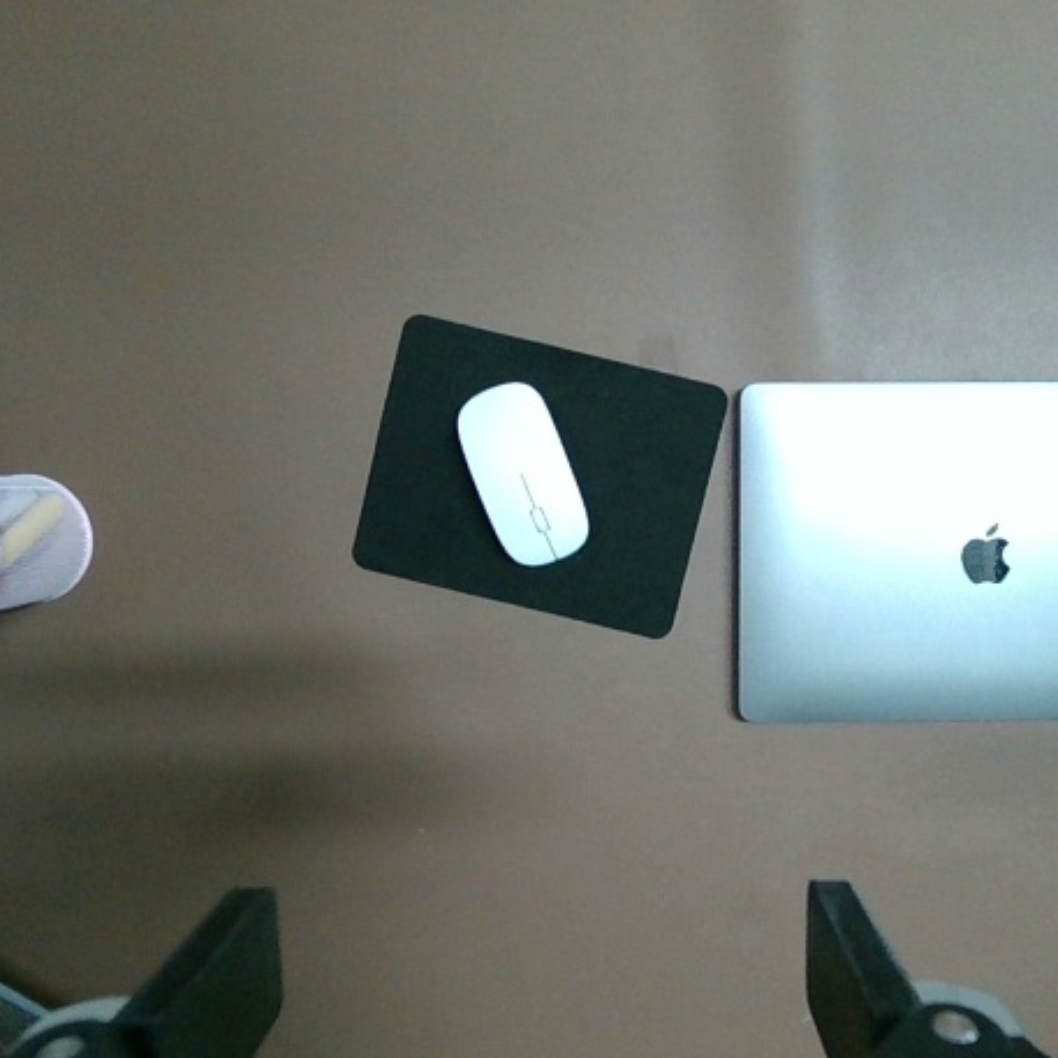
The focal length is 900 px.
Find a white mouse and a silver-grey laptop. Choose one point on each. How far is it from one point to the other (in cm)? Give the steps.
White mouse: at (517, 461), depth: about 53.5 cm
Silver-grey laptop: at (971, 549), depth: about 55.2 cm
Gap across the image: about 28.3 cm
Depth gap = 55.2 - 53.5 = 1.7 cm
Total distance = sqrt(gap across the image^2 + depth gap^2) = sqrt(28.3^2 + 1.7^2) = 28.4 cm
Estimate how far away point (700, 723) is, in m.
0.568
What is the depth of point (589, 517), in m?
0.559
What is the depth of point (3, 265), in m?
0.551
